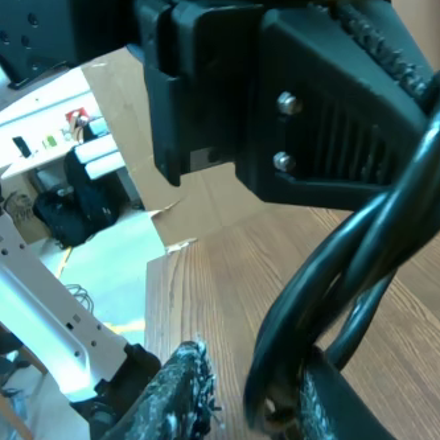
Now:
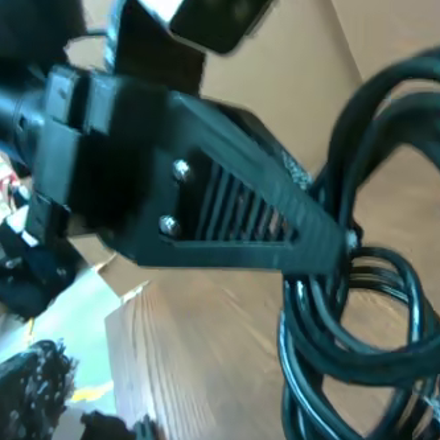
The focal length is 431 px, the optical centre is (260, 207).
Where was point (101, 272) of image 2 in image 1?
[153, 218]
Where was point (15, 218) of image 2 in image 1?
[83, 149]
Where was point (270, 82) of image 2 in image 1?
hidden
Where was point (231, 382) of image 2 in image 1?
hidden
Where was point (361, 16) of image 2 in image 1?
out of view
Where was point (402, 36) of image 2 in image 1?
out of view
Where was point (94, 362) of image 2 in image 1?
[117, 303]
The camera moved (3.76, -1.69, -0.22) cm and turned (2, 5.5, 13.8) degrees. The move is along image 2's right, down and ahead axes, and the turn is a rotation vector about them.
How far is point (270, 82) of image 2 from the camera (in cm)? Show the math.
In image 1: hidden, so can't triangulate
Depth ≈ 101.6 cm
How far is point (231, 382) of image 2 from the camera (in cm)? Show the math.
In image 1: hidden, so can't triangulate
Depth ≈ 62.0 cm
